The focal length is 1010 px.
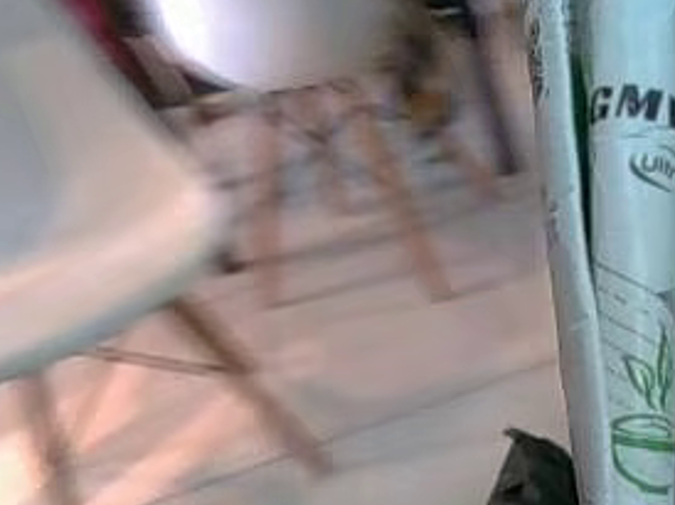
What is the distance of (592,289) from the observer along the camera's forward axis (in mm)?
78

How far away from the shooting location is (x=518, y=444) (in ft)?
0.280

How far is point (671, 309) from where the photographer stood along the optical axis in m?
0.077

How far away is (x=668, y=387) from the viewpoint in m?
0.075

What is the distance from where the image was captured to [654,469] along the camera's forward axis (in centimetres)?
6.9

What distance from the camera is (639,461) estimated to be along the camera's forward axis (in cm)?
7.0
